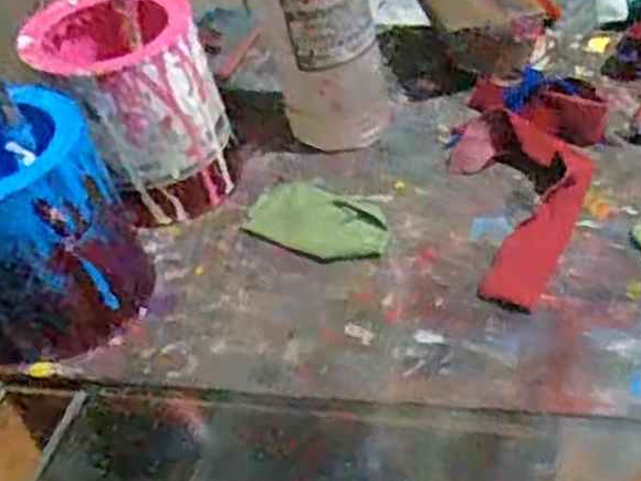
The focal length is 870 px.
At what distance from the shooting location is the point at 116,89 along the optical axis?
0.62m

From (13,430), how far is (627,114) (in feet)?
1.64

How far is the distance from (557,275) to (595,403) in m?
0.11

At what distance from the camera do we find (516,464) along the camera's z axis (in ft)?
1.66

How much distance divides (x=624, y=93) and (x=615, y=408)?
318 mm

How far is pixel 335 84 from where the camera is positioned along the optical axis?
0.69 metres

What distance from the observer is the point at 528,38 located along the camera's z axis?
719 millimetres

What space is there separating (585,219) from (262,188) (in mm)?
259

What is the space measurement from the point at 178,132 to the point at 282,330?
0.16 metres

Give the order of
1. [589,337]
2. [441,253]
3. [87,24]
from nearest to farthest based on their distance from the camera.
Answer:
1. [589,337]
2. [441,253]
3. [87,24]

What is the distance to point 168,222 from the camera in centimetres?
69.8

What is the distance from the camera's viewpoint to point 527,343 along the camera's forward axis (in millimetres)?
552

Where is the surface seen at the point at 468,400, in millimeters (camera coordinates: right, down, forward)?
(90, 99, 533)

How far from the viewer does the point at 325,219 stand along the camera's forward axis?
0.67m

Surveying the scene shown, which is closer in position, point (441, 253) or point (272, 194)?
point (441, 253)

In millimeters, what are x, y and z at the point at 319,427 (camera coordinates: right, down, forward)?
(2, 114, 550)

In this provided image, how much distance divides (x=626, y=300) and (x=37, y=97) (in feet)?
1.29

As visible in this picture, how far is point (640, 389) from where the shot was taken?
509 mm

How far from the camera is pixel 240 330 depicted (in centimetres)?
61.2

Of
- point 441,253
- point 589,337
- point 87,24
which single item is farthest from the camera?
point 87,24

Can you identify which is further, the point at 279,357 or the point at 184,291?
the point at 184,291

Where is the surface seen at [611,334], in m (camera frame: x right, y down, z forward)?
(0.187, 0.061, 0.541)
